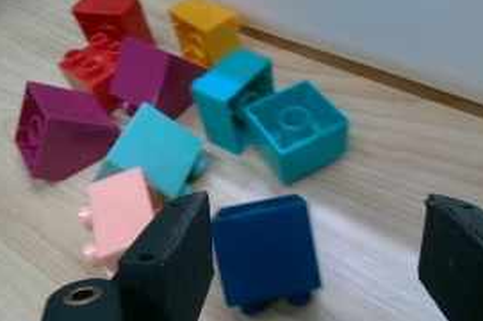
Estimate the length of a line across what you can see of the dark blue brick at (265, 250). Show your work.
Physical size: about 3.2 cm
Edges: (256, 202), (275, 300)
Size in the image = sqrt((275 - 256)^2 + (300 - 202)^2) = 100 px
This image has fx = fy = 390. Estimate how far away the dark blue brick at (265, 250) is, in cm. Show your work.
Distance from the camera = focal length * physical size / size in the image = 390 * 3.2 / 100 = 12.5 cm
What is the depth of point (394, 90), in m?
0.19
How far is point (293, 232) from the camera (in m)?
0.12
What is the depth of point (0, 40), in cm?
25.3
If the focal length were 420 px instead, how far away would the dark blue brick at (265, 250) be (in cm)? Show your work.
Distance from the camera = focal length * physical size / size in the image = 420 * 3.2 / 100 = 13.4 cm
